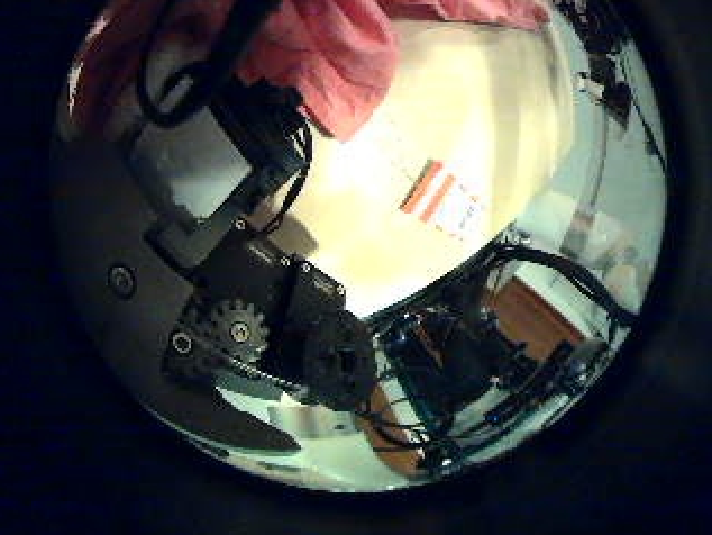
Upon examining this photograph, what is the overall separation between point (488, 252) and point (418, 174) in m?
0.314

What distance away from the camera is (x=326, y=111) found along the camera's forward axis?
0.052 meters

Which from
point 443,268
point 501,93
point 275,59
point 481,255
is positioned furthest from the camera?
point 481,255

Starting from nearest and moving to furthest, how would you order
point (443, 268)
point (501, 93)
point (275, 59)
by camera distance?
1. point (275, 59)
2. point (501, 93)
3. point (443, 268)

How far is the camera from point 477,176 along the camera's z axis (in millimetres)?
105

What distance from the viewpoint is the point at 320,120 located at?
5.4cm

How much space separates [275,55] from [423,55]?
0.079 metres

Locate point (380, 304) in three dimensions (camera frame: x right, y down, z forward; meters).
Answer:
(0.023, 0.037, 0.177)

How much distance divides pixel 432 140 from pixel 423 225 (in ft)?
0.202

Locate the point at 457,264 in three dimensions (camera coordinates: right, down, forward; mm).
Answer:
(109, 5, 179)

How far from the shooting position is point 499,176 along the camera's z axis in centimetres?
11.5

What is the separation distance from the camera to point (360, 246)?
11.4 cm

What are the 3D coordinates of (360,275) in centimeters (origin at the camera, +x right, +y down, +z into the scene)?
(0.3, 0.6, 13.5)

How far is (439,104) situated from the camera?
0.058 meters

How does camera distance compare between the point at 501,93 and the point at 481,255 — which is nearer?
the point at 501,93

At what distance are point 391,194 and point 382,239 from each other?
0.033m

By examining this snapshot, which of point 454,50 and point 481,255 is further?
point 481,255

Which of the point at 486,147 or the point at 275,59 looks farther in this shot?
the point at 486,147

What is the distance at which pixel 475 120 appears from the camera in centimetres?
7.0

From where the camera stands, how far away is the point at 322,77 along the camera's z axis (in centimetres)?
4.2

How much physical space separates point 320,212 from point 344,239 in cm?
2.5

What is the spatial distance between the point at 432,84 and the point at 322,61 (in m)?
0.063

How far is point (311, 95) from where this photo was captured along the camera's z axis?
0.153ft
